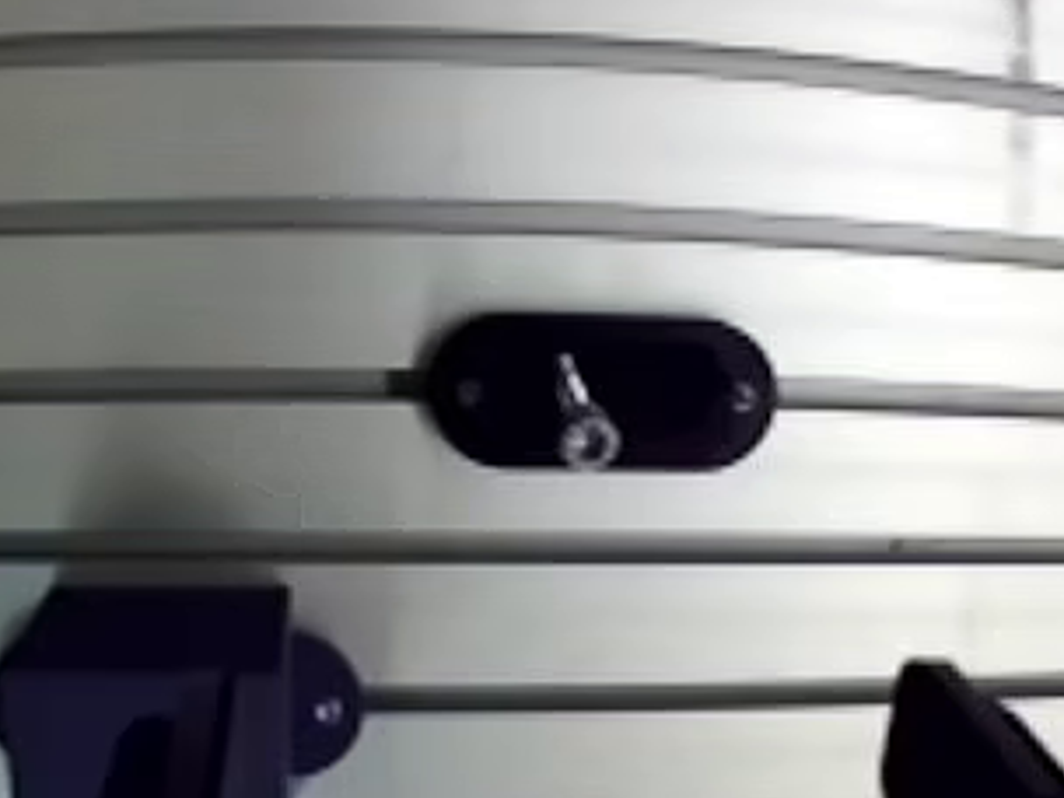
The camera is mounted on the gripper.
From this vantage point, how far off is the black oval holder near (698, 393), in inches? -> 15.0 in
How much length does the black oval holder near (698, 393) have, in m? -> 0.109 m
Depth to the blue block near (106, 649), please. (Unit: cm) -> 36.0 cm
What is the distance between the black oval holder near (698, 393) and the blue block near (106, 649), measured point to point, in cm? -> 18.4 cm
